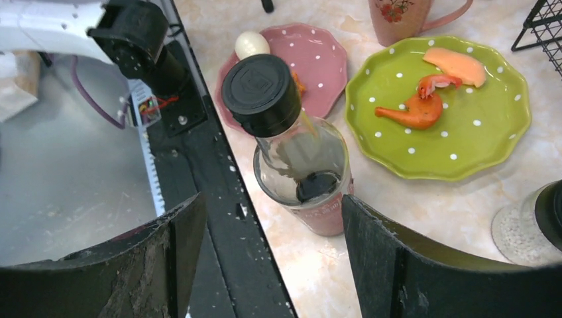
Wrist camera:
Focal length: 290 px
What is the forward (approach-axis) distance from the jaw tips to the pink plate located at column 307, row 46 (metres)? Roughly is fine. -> 0.33
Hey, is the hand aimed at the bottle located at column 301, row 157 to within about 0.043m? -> Yes
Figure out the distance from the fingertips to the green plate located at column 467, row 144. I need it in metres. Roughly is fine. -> 0.27
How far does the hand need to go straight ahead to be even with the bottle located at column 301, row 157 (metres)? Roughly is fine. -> 0.02
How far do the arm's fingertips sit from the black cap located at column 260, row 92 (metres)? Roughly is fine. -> 0.06
